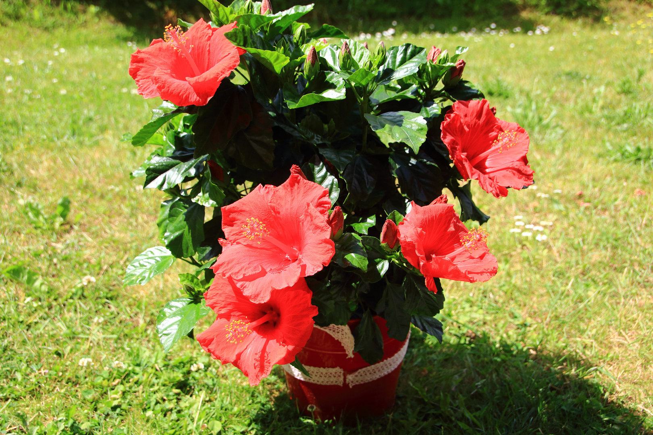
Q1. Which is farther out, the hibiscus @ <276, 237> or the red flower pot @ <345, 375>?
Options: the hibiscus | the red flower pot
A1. the red flower pot

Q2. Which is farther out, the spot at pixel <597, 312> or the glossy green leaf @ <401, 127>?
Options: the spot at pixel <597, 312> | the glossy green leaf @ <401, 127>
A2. the spot at pixel <597, 312>

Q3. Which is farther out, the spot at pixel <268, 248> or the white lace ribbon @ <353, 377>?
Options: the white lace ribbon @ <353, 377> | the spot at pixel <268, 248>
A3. the white lace ribbon @ <353, 377>

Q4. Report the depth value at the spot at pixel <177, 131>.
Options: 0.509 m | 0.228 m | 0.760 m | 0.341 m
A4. 0.760 m

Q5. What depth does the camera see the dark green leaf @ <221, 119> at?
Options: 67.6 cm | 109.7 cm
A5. 67.6 cm

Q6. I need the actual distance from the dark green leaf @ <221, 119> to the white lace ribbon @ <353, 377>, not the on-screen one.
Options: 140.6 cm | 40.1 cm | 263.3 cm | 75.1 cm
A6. 40.1 cm

